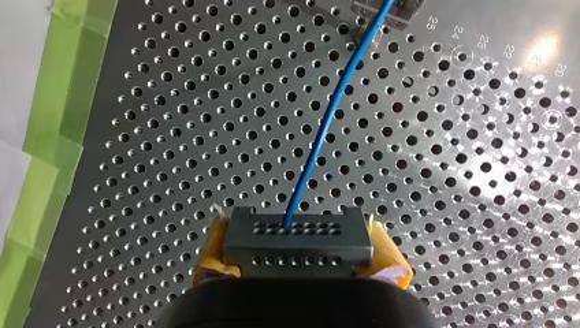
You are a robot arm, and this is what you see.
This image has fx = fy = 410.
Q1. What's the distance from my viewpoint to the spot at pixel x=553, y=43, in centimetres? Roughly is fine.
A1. Approx. 30 centimetres

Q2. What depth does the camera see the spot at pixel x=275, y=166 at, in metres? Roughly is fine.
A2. Approx. 0.34 metres

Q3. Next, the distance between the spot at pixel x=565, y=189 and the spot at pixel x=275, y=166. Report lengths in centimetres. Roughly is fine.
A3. Approx. 23 centimetres

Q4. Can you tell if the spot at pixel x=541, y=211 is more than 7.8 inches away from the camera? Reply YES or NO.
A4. YES

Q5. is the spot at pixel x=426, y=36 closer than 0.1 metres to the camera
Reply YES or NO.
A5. NO

